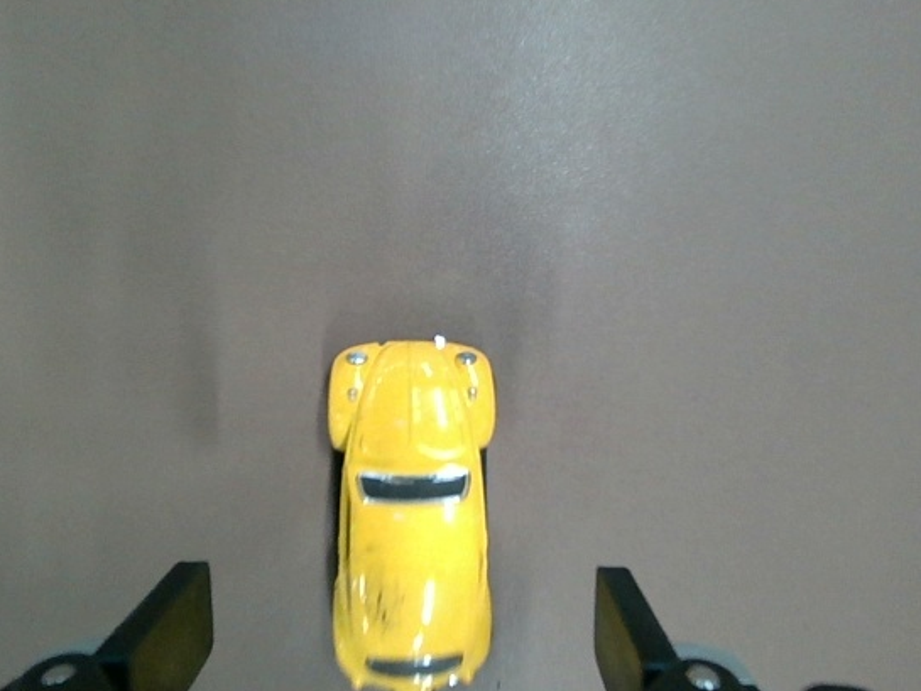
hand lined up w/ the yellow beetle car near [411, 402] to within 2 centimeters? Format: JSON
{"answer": false}

